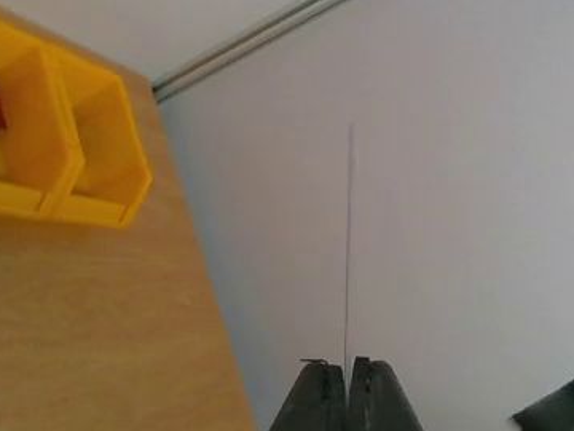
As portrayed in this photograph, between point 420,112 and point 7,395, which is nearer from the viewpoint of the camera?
point 7,395

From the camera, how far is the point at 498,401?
2.548ft

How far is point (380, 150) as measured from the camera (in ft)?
2.841

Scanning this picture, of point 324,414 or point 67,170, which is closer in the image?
point 324,414

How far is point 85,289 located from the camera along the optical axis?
0.672 metres

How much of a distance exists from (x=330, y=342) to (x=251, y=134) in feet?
1.073

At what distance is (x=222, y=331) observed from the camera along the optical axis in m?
0.882

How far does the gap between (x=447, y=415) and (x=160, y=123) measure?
1.921 feet

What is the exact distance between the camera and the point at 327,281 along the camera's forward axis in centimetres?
87.9

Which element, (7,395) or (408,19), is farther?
(408,19)

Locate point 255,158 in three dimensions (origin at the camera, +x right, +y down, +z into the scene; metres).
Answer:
(-0.045, -0.086, 0.941)

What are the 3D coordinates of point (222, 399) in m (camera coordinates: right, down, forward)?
(-0.079, 0.231, 0.811)

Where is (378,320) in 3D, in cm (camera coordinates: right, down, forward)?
(12.5, 14.0, 84.6)

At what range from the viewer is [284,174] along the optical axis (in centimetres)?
92.0

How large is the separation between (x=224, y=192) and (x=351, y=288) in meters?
0.245

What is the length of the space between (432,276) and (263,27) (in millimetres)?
447

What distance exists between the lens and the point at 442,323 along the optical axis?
0.813 meters

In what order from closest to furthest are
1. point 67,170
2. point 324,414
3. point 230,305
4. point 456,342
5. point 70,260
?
point 324,414, point 67,170, point 70,260, point 456,342, point 230,305

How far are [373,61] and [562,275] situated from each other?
0.388 meters

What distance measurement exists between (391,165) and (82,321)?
442 millimetres

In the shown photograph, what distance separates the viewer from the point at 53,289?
63.4cm

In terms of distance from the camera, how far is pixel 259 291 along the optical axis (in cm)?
91.6

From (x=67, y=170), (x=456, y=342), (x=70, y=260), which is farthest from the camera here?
(x=456, y=342)
